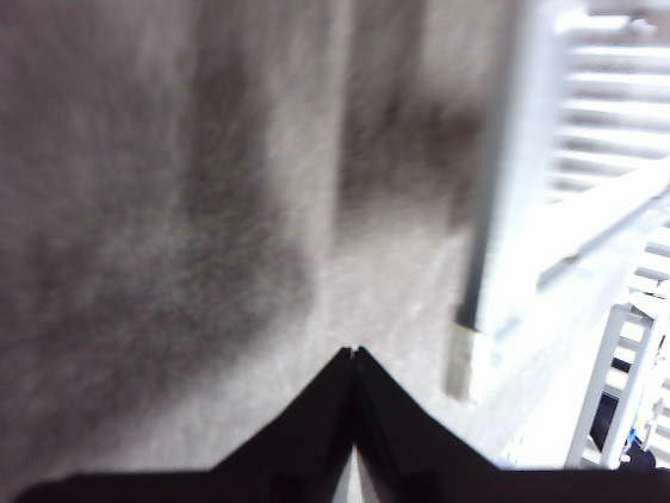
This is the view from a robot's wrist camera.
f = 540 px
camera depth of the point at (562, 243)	15.8 cm
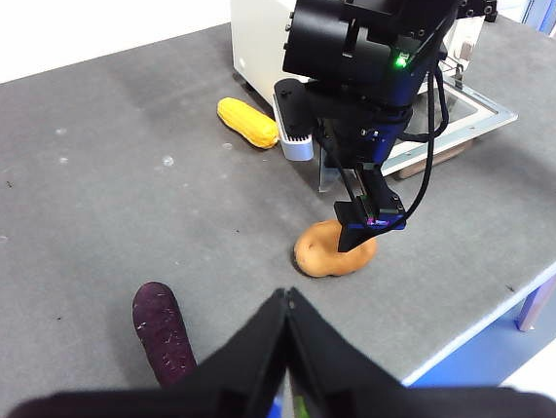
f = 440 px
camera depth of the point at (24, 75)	79.5 cm
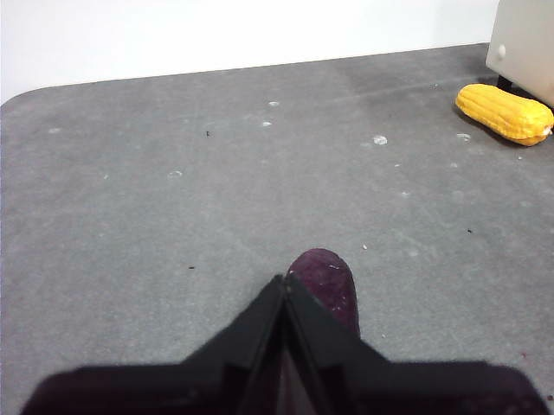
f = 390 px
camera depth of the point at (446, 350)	22.9 cm
